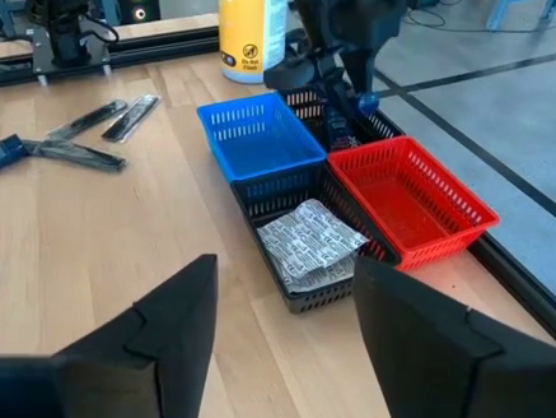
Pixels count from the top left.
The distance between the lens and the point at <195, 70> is 71.9 cm.
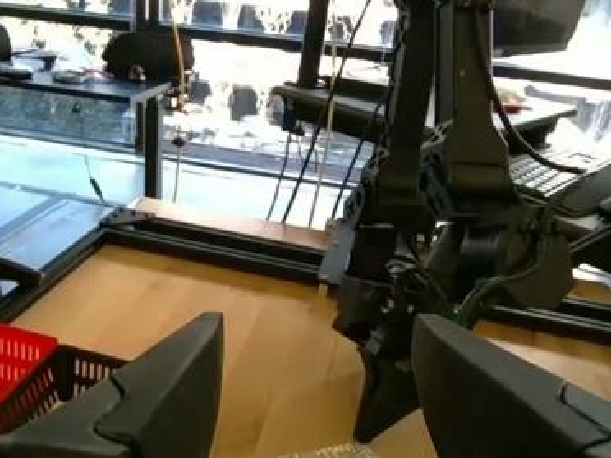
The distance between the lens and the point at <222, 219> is 81.8 cm.
